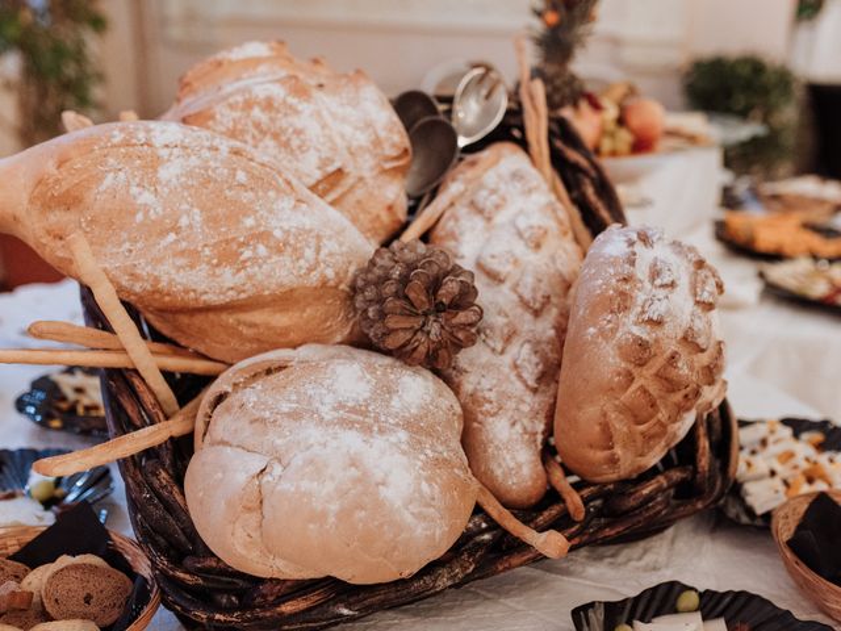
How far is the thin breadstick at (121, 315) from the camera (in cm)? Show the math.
Edge pixels: (70, 237), (174, 415)
Physical span: about 16.6 cm
Span in pixels = sqrt((174 - 70)^2 + (415 - 237)^2) = 206 px
Focal length: about 740 px
Depth = focal length * physical span / span in pixels = 740 * 16.6 / 206 = 59.6 cm
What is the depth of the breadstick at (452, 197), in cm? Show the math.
Edge pixels: (403, 242), (493, 153)
Physical span: about 14.1 cm
Span in pixels = sqrt((493 - 403)^2 + (242 - 153)^2) = 127 px
Depth = focal length * physical span / span in pixels = 740 * 14.1 / 127 = 82.2 cm
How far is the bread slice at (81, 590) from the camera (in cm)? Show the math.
Edge pixels: (41, 592), (132, 592)
Physical span: about 6.8 cm
Span in pixels = 132 - 41 = 91 px
Depth = focal length * physical span / span in pixels = 740 * 6.8 / 91 = 55.3 cm
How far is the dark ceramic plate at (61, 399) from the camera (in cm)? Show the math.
Edge pixels: (14, 403), (103, 403)
Physical span: about 10.5 cm
Span in pixels = 103 - 14 = 89 px
Depth = focal length * physical span / span in pixels = 740 * 10.5 / 89 = 87.3 cm
